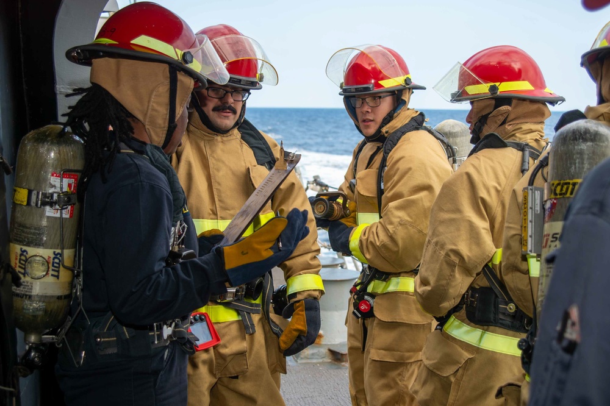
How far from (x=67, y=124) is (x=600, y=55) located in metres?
2.05

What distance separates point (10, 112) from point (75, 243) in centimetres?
93

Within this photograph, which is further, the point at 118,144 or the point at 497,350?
the point at 497,350

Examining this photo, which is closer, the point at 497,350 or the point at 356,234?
the point at 497,350

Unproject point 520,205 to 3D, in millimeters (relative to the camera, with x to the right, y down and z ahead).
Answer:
(885, 11, 2486)

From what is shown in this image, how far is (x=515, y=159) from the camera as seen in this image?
9.84 feet

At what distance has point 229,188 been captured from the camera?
343 centimetres

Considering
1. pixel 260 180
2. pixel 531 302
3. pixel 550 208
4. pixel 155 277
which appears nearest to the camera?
pixel 550 208

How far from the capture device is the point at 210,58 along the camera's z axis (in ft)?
8.91

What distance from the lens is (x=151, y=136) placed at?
2414mm

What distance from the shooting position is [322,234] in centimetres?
1464

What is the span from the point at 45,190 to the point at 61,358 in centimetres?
67

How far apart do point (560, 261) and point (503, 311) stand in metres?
2.03

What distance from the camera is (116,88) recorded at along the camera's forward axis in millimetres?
2357

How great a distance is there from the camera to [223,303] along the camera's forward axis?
3.27 metres

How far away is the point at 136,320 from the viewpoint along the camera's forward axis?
7.05 ft

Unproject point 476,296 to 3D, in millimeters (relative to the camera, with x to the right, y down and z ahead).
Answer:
(840, 458, 2965)

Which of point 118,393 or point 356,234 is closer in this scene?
point 118,393

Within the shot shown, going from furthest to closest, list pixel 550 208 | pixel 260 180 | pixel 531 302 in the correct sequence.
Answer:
pixel 260 180
pixel 531 302
pixel 550 208

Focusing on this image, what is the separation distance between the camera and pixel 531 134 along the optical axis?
129 inches

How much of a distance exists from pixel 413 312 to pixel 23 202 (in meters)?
2.51

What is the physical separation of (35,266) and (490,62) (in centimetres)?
269

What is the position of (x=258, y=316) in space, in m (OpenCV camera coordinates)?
(-0.26, 0.63, 3.39)
